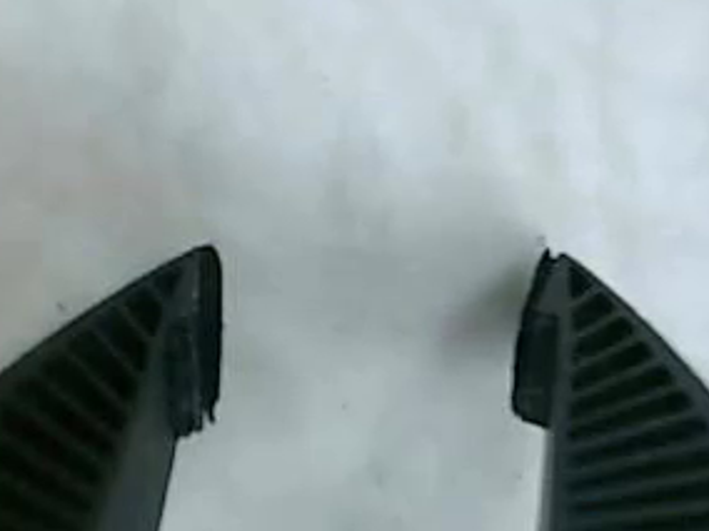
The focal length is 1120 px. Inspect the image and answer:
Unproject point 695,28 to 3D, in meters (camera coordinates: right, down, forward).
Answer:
(0.036, -0.025, 0.119)

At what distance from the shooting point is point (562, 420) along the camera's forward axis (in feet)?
0.329

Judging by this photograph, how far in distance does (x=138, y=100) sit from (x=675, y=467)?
63 mm

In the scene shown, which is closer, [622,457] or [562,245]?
[622,457]

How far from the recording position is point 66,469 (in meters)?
0.094

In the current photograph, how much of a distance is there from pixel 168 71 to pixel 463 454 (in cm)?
5.4

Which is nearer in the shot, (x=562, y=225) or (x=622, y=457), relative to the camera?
(x=622, y=457)

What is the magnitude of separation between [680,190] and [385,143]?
0.032m

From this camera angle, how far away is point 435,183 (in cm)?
12.1

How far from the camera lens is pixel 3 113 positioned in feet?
0.383

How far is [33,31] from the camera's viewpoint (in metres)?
0.115

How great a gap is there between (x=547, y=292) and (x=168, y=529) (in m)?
0.051

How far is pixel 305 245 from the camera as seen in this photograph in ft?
0.402

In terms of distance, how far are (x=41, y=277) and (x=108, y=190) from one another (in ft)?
0.040

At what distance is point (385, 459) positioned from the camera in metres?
0.130

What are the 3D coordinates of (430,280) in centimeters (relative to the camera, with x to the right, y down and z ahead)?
(0.8, 0.2, 12.4)

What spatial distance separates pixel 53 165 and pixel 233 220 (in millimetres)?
20

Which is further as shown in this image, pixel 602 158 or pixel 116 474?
pixel 602 158

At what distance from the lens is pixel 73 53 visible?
4.54 inches

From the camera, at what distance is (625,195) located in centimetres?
12.3

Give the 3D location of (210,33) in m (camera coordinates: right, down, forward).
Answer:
(-0.015, -0.024, 0.116)
